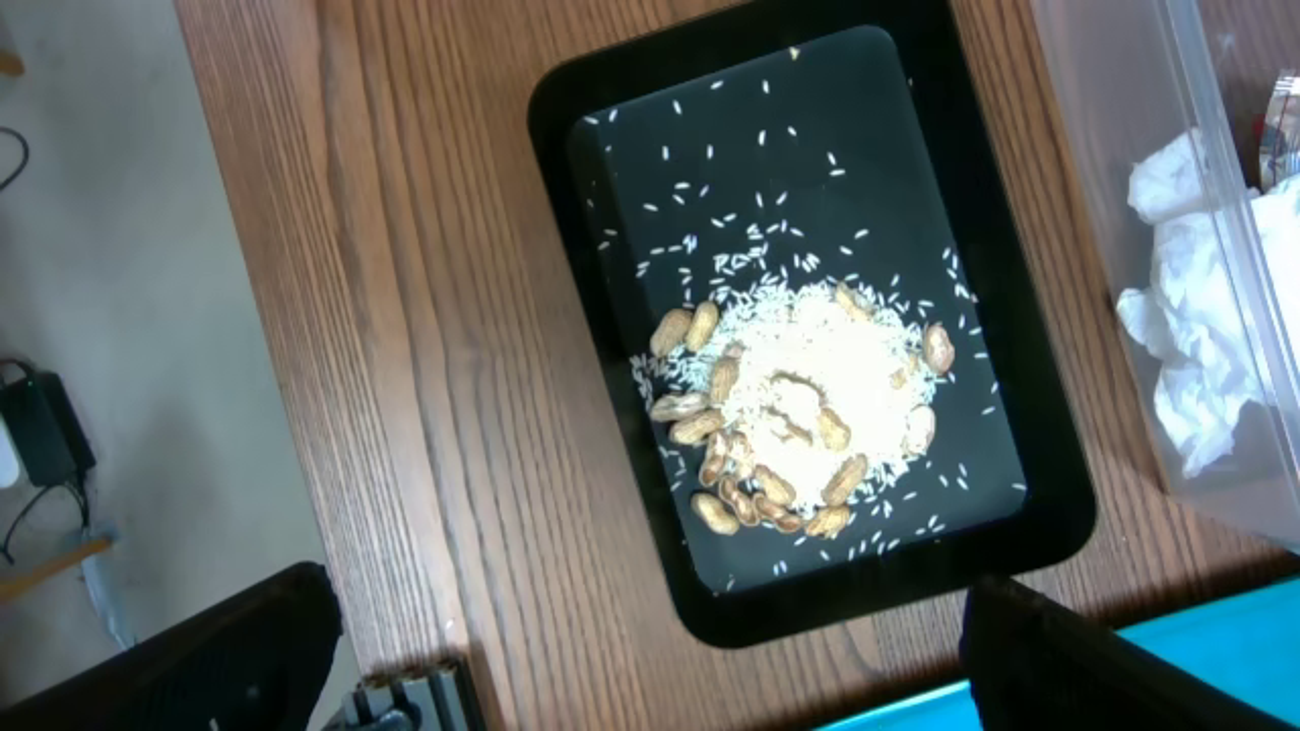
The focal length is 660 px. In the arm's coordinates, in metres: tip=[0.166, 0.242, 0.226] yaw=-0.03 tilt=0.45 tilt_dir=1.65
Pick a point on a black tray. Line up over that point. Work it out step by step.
Black tray: at (874, 94)
Where the gripper would land: (673, 431)
Error right in the image: about 0.095 m
Error up in the image: about 0.164 m
Image right, in the arm's axes = (cos(yaw), sin(yaw)) = (cos(-0.03), sin(-0.03)) = (1.000, -0.030)
Image up, in the arm's axes = (-sin(yaw), cos(yaw)) = (0.030, 1.000)
Move = error right * image right + error up * image up = 0.095 * (1.000, -0.030) + 0.164 * (0.030, 1.000) = (0.100, 0.161) m
New position = tip + move = (0.166, 0.242) + (0.100, 0.161) = (0.266, 0.403) m
Distance to move = sqrt(0.100^2 + 0.161^2) = 0.190 m
Already lined up (within 0.02 m)? 0.190 >= 0.02, so no
